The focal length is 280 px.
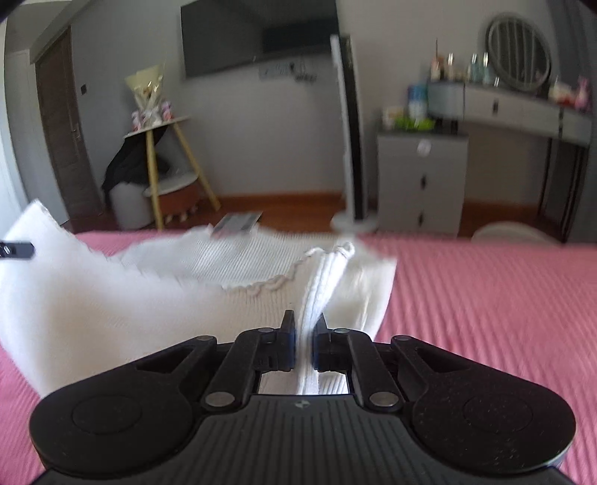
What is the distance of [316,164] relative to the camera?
157.8 centimetres

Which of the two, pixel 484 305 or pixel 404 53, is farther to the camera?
pixel 404 53

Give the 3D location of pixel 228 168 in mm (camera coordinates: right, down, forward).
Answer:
(-476, -575, 1713)

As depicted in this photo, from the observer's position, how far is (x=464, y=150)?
0.921 metres

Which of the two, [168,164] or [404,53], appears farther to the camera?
[168,164]

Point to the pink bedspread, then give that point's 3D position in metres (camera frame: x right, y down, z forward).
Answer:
[485,298], at (0.181, 0.041, 0.234)

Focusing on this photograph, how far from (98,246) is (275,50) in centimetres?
131.2

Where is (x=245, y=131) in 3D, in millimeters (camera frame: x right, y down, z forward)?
(-345, -759, 1556)

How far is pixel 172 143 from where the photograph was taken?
5.488ft

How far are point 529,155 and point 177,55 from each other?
219.4 cm

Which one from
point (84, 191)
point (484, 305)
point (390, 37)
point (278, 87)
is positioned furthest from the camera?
point (84, 191)

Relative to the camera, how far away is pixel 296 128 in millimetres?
1485

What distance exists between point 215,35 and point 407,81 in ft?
3.542

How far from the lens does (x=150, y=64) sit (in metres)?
1.374

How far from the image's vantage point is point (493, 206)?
1336 mm

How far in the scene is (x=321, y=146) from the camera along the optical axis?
4.948 ft

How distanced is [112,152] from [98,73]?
736 millimetres

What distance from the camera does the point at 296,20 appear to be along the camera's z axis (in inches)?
41.34
